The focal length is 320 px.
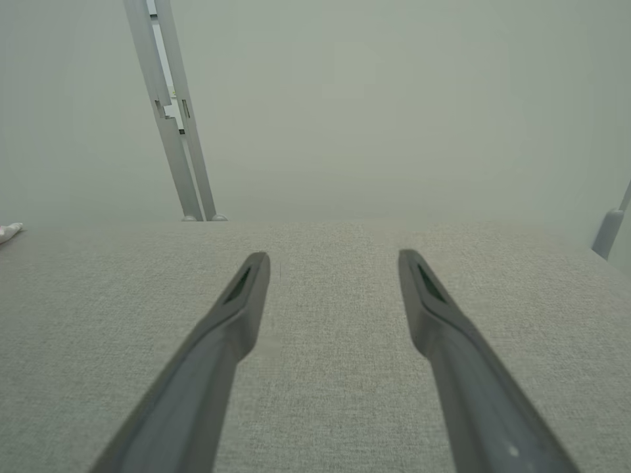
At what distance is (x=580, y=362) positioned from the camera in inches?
9.26

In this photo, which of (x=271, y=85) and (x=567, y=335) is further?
(x=271, y=85)

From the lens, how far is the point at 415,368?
0.234m

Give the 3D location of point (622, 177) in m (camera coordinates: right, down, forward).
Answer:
(0.681, -0.130, 0.690)

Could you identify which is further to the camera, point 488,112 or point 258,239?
point 488,112

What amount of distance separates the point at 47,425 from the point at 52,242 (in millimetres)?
312

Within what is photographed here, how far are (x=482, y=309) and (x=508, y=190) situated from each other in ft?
1.781

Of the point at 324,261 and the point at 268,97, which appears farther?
the point at 268,97

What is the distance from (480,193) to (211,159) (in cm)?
60.3

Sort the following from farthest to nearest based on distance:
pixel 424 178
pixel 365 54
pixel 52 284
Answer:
pixel 424 178 → pixel 365 54 → pixel 52 284

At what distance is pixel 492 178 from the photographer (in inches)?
27.76

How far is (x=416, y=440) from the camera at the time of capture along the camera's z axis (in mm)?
193

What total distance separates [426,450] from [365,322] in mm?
104

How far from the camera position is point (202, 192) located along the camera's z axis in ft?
2.509

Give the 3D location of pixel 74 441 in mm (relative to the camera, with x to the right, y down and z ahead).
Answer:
(-150, 128, 200)

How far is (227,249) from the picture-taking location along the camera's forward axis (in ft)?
1.275

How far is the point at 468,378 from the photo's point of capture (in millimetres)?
67

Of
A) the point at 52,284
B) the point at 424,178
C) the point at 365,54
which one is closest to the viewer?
the point at 52,284

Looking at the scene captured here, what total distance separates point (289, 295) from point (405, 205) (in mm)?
515

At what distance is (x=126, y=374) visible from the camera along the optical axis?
0.786 ft

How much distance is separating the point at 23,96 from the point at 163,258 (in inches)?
24.45

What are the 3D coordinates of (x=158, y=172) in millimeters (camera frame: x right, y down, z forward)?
(-358, -146, 748)

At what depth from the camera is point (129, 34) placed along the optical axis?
610mm
